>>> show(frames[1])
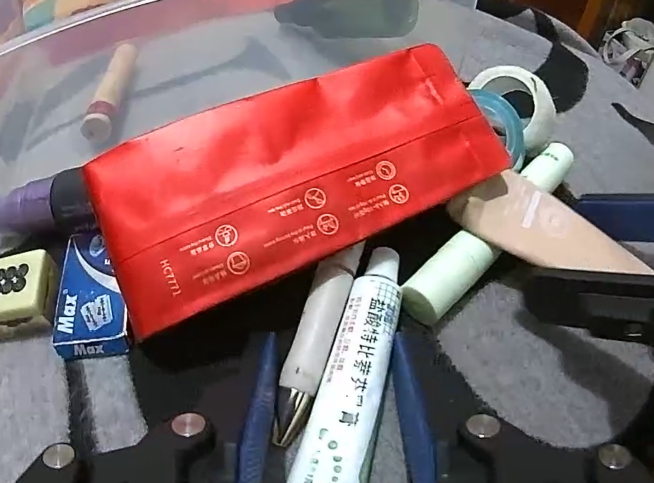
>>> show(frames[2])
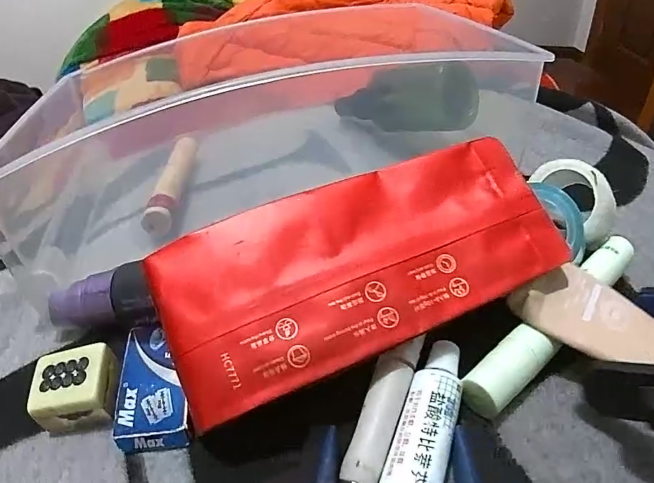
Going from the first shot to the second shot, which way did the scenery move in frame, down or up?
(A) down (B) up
A
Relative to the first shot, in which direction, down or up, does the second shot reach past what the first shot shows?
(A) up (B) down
A
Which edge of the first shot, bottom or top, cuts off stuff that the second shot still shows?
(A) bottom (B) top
B
